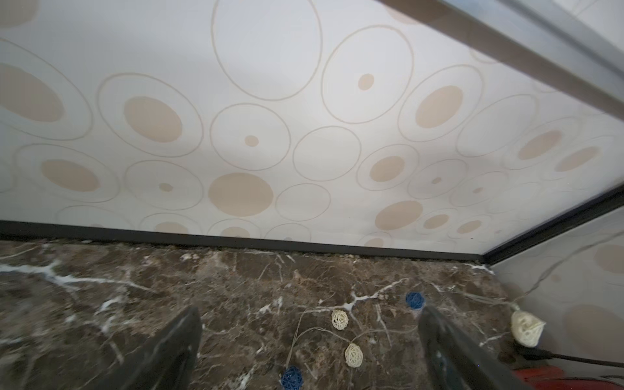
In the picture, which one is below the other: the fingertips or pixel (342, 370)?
pixel (342, 370)
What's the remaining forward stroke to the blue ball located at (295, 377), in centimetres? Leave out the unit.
11.5
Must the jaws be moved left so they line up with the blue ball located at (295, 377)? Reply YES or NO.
YES
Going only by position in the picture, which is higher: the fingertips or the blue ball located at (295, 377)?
the fingertips
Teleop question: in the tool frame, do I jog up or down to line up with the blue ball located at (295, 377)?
down
